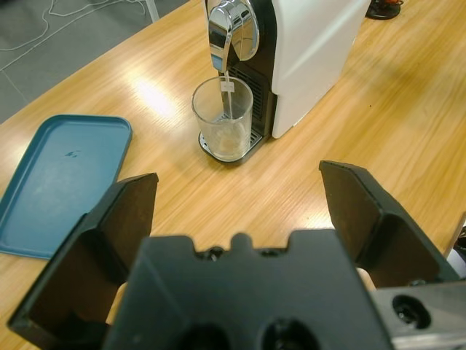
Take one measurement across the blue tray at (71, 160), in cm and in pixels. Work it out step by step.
Physical span ≈ 23.9 cm
Edges: (22, 254), (96, 116)
Span in pixels = √((96 - 22)² + (254 - 116)²) = 157 px
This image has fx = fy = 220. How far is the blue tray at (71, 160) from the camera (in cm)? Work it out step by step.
Depth = focal length × physical span / span in pixels = 220 × 23.9 / 157 = 33.5 cm
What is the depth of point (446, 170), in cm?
31.8
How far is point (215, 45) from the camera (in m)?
0.20
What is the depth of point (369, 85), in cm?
39.0
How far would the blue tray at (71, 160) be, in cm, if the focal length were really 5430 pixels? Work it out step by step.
Depth = focal length × physical span / span in pixels = 5430 × 23.9 / 157 = 826.6 cm
